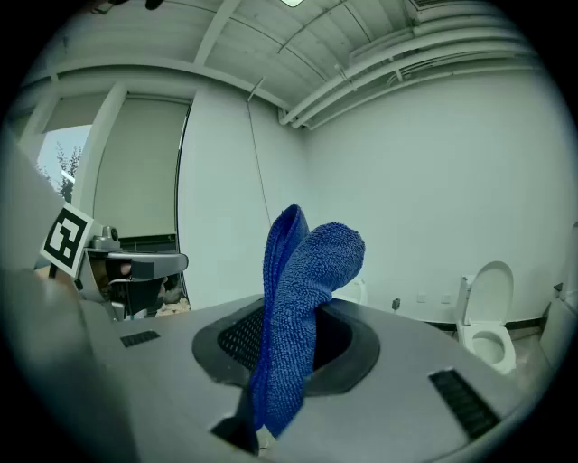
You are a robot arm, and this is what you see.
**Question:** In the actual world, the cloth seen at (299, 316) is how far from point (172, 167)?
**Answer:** approx. 148.2 cm

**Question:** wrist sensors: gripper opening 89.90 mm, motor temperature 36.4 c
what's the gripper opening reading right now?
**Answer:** 89.90 mm

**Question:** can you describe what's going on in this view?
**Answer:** a blue cloth is held up in front of the camera, over a grey surface with a dark-rimmed opening. behind it is a pale room with a white toilet with its lid up on the right, and a window with a blind on the left. pipes run along the ceiling, and a black-and-white square marker sits at the left.

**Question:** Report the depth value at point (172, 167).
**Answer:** approx. 93.1 cm

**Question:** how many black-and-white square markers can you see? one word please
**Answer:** one

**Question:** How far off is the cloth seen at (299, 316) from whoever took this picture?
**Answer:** approx. 7.5 cm

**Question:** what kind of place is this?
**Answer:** it's an indoor room with plain pale walls and exposed pipes along the ceiling.

